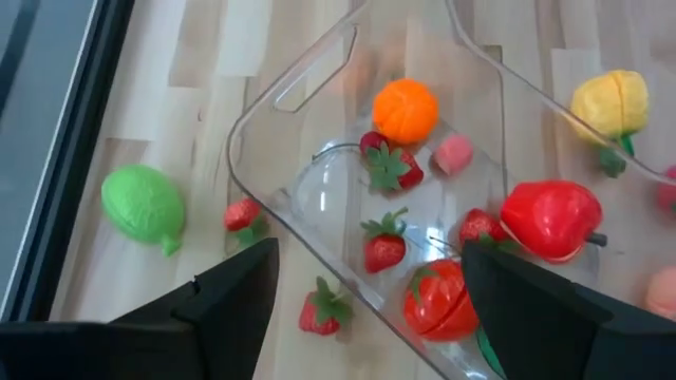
Prompt: Which gripper-frame move puts the fingers right at the red strawberry near (327, 311)?
Response: 19 millimetres to the left; 101 millimetres down; 96 millimetres forward

Prompt: How far do I need to slide sideways to line up with the tupperware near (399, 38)?
Response: 44 millimetres to the right

Prompt: Tell me the horizontal and vertical moves to align the end effector with the yellow fruit near (608, 103).
Response: 191 millimetres to the right; 32 millimetres up

Prompt: Along the tool's pointing axis, how far past the tip is the tupperware?
Response: 254 millimetres

Prompt: how far till the fingertips are even with the yellow fruit near (608, 103)
Response: 166 millimetres

Prompt: Looking through the wrist camera, do I go up or down to face the tupperware head-on?
Response: Up

